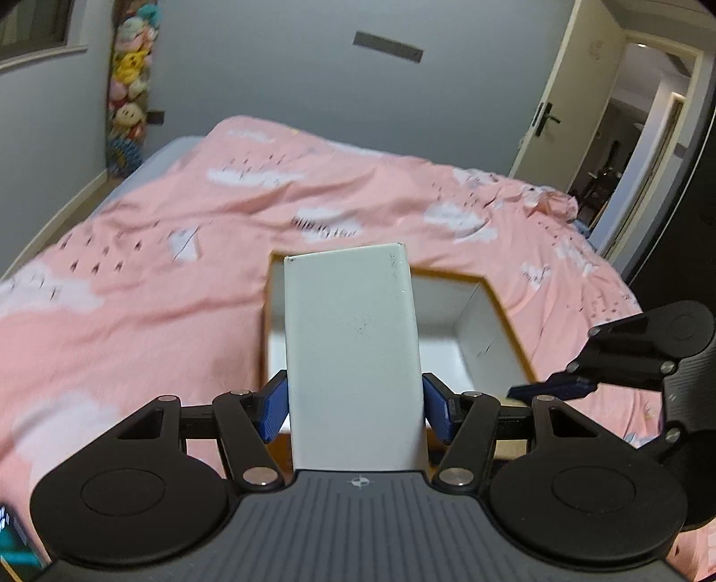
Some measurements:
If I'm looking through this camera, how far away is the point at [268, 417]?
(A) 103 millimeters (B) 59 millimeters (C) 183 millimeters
(A) 103 millimeters
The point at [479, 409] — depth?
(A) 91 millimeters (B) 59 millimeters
(A) 91 millimeters
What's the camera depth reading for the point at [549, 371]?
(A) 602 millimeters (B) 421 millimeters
(B) 421 millimeters
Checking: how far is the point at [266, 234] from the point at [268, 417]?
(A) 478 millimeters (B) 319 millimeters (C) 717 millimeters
(A) 478 millimeters
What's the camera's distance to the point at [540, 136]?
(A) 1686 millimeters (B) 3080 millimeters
(A) 1686 millimeters
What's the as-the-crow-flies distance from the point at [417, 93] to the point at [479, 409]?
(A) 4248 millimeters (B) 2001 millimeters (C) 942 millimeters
(B) 2001 millimeters
